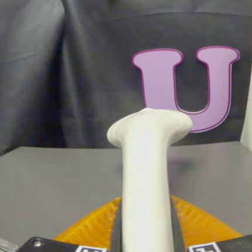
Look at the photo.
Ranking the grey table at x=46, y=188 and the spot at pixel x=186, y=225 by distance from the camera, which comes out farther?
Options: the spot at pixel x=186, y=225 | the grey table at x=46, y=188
the grey table at x=46, y=188
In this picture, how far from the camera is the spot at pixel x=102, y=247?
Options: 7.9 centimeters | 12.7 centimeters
7.9 centimeters
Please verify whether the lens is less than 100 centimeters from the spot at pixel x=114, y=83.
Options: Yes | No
Yes
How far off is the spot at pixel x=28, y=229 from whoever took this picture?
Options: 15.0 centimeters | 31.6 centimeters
15.0 centimeters
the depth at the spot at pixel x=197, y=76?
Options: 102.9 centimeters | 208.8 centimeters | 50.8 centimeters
50.8 centimeters
